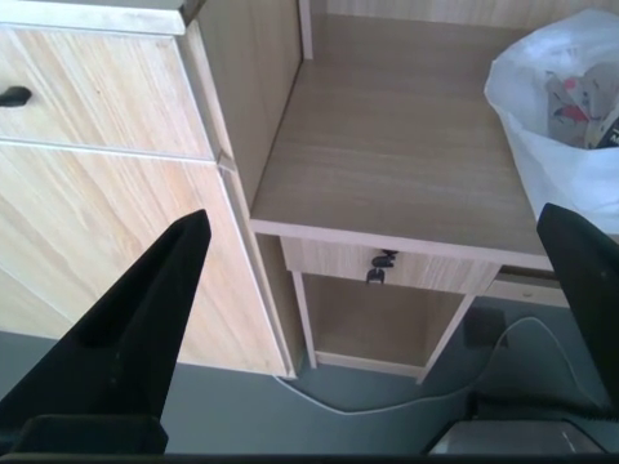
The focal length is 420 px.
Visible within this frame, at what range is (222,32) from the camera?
0.378 meters

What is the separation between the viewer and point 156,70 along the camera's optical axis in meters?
0.346

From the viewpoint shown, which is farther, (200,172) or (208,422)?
(208,422)

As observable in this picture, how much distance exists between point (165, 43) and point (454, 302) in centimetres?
58.7

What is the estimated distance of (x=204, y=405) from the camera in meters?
1.088

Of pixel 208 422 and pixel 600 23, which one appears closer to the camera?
pixel 600 23

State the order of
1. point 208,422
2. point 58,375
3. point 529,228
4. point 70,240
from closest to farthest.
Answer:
point 58,375 < point 529,228 < point 70,240 < point 208,422

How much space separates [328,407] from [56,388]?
107.2cm

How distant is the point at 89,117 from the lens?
1.335 feet

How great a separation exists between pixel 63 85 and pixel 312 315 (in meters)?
0.625

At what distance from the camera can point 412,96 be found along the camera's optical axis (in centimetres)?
63.9

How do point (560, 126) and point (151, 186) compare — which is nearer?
point (151, 186)

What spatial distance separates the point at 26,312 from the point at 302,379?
64.2 centimetres

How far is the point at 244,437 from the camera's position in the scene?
3.404ft

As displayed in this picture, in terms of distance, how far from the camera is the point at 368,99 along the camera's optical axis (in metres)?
0.636

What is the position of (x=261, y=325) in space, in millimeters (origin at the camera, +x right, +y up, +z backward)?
(-85, -167, -767)

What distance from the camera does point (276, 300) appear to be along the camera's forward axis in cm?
72.2

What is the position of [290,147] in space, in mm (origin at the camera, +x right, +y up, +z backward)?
(-24, 113, -585)

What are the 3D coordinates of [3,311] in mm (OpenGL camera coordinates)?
(-675, -176, -982)

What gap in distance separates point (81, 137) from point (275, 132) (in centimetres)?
24.1

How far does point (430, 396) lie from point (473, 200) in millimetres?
710

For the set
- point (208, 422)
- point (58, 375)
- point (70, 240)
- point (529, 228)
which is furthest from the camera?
point (208, 422)

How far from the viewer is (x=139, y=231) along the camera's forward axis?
0.563 metres
